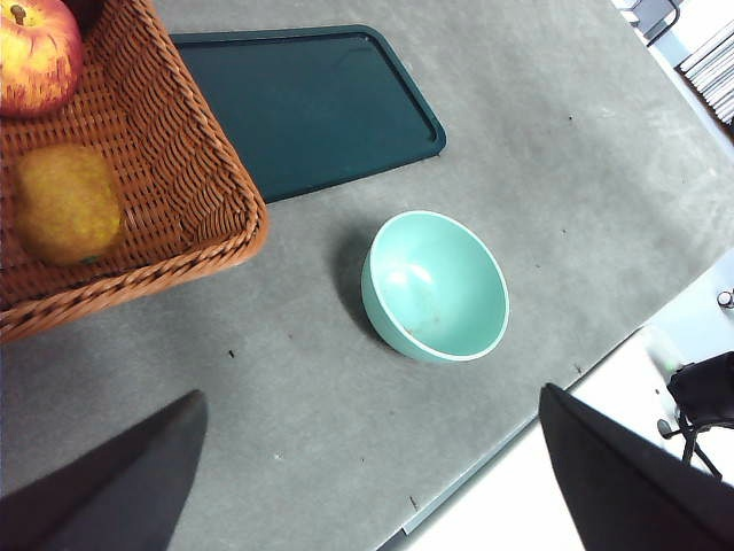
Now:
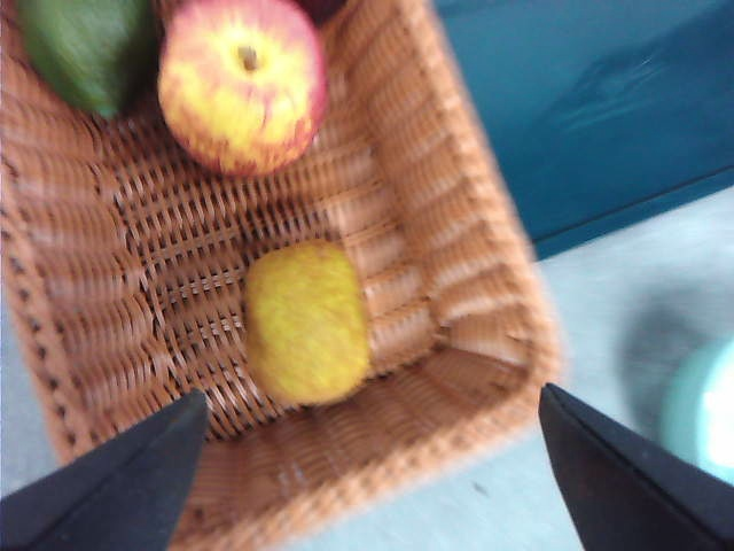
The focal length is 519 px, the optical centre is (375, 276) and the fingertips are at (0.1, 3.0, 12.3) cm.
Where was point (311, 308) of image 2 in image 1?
[71, 177]
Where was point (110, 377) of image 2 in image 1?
out of view
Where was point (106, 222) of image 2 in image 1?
out of view
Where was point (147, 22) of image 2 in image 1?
out of view
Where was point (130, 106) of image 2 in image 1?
out of view
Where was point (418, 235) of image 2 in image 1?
[166, 168]
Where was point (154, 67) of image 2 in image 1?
out of view
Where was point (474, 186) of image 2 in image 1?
[198, 115]
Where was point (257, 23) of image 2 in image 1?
out of view
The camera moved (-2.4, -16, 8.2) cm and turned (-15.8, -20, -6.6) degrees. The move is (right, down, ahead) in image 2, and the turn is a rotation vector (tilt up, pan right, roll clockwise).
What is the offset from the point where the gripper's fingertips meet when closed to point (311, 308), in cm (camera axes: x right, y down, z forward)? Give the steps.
Match in image 1: (71, 177)
Lens distortion: small
Corrected for the turn = (71, 177) rotated by (15.8, 20, 6.6) degrees = (284, 15)
Shift in y = 15 - 308 = -293 px
Pixels from centre = 15 - 276 = -261 px
Depth = (focal length · move down - pixels from centre · move ahead) / shift = (519 · (-16) - (-261) · 8.2) / (-293) = (-8304 - (-2140.2)) / (-293) = -6163.8 / (-293) = 21.0 cm
Right of the camera = (x - centre x) · depth / focal length = (311 - 375) · 21.0 / 519 = -2.6 cm
Down from the camera = (y - centre y) · depth / focal length = (308 - 276) · 21.0 / 519 = 1.3 cm
Offset = (right, down, depth) - fingertips = (-2.6, 1.3, 21.0) - (0.1, 3.0, 12.3) = (-2.7, -1.7, 8.7) cm
Between the fingers? no
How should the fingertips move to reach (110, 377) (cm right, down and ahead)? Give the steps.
Match in image 1: out of view, so can't triangulate
Depth by eye ≈ 20.9 cm
Right of the camera = (x - centre x) · depth / focal length = (110 - 375) · 20.9 / 519 = -10.7 cm
Down from the camera = (y - centre y) · depth / focal length = (377 - 276) · 20.9 / 519 = 4.1 cm
Offset = (right, down, depth) - fingertips = (-10.7, 4.1, 20.9) - (0.1, 3.0, 12.3) = (-10.8, 1.1, 8.6) cm
Between the fingers? no
